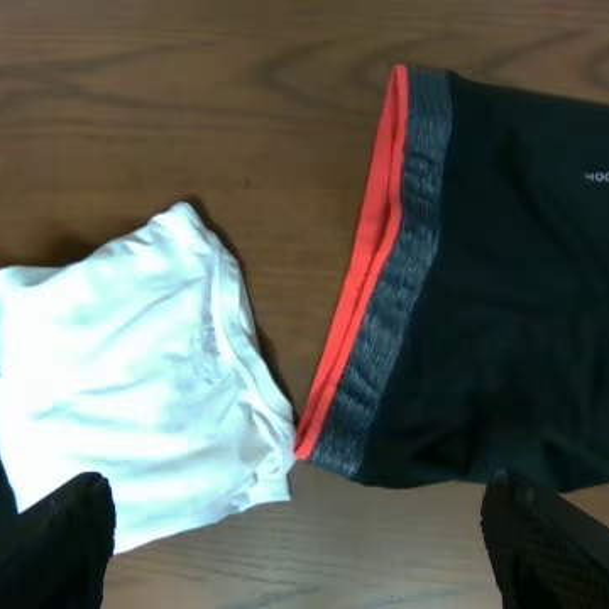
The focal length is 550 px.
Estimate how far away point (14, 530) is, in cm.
7.0
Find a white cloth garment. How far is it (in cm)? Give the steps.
Pixel: (136, 398)
Edges: (88, 258), (178, 531)
Apparent span = √((178 - 88)² + (531 - 258)²) = 287 px
Physical span ≈ 20.7 cm
Depth = focal length · physical span / apparent span = 550 · 20.7 / 287 = 39.7 cm
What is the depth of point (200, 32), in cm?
51.6
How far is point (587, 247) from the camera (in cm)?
44.9
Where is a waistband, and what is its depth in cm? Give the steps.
Pixel: (395, 246)
Edges: (334, 469), (437, 71)
Apparent span = √((437 - 334)² + (469 - 71)²) = 411 px
Physical span ≈ 33.9 cm
Depth = focal length · physical span / apparent span = 550 · 33.9 / 411 = 45.4 cm
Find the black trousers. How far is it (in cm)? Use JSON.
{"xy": [594, 254], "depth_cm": 44.8}
